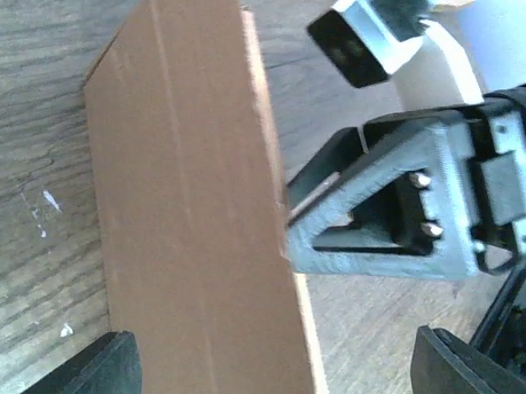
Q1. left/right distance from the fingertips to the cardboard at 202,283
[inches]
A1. left: 1.0 inches

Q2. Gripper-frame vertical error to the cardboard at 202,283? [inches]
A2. down: 0.9 inches

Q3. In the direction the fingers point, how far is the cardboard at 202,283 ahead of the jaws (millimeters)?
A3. 58 millimeters

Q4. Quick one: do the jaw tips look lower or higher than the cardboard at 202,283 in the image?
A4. lower

